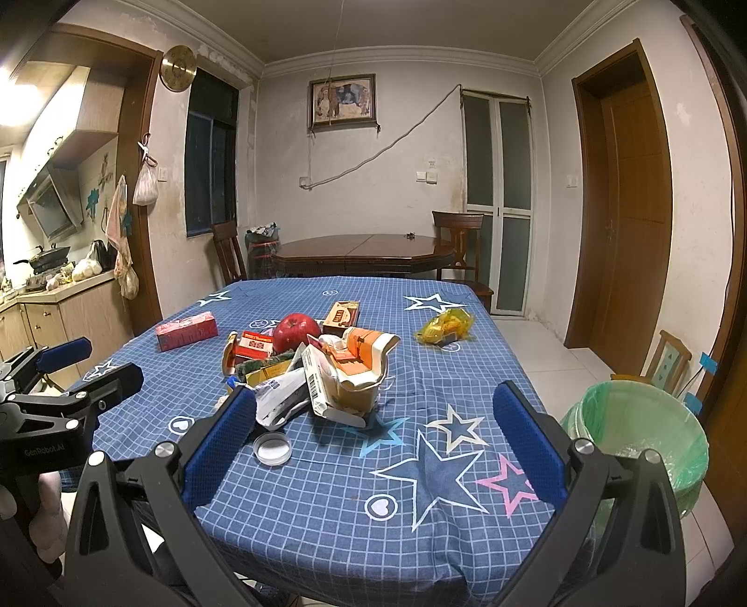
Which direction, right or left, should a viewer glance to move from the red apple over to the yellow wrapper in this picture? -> right
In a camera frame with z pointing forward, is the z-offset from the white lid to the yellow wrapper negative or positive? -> positive
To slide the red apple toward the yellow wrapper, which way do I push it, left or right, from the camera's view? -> right
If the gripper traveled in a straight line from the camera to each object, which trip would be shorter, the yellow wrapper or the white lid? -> the white lid
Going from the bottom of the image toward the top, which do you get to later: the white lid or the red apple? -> the red apple
